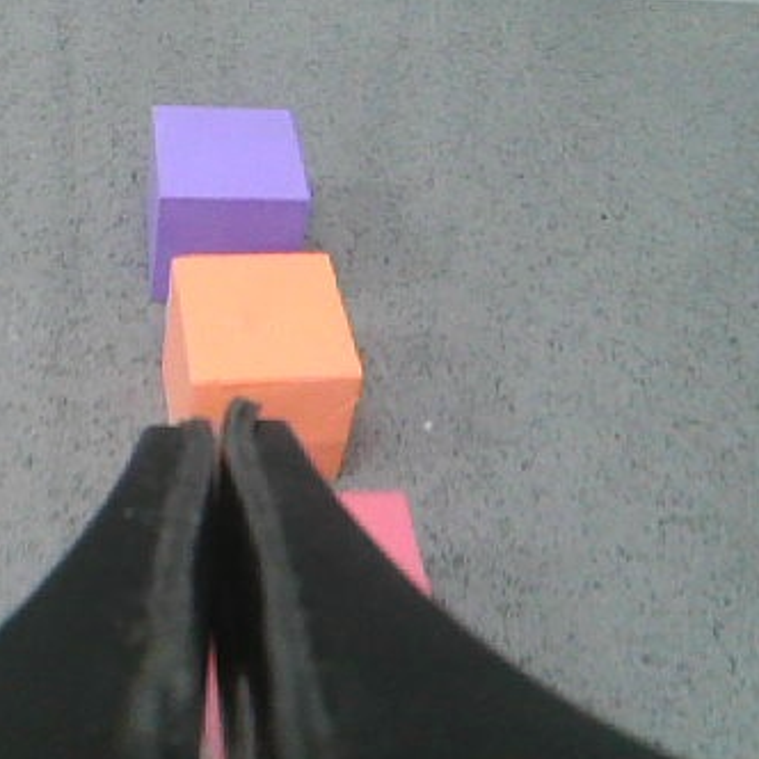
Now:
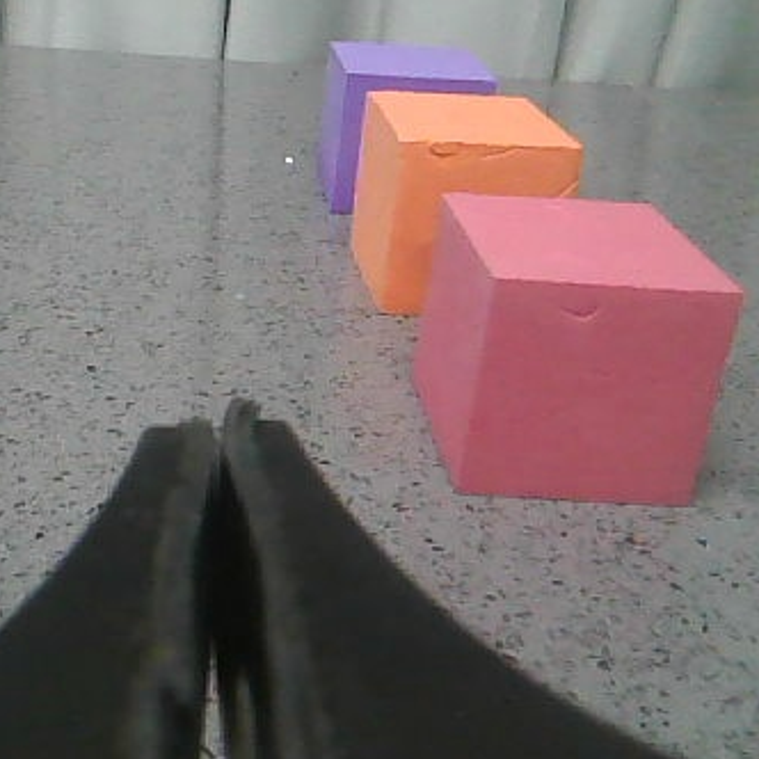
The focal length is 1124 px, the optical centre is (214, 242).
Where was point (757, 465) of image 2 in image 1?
hidden
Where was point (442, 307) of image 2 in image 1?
hidden
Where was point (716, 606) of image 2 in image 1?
out of view
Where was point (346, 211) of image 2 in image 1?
[166, 289]
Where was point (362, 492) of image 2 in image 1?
out of view
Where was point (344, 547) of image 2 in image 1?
on the gripper
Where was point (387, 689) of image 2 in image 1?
on the gripper
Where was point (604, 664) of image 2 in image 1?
out of view
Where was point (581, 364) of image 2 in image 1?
hidden
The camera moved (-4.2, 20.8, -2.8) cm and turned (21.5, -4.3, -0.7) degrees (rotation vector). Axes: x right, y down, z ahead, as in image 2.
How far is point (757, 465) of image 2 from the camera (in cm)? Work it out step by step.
Match in image 1: hidden, so can't triangulate
Depth by eye ~ 31.0 cm
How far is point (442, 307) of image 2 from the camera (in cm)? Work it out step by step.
Match in image 1: hidden, so can't triangulate
Depth by eye ~ 30.9 cm
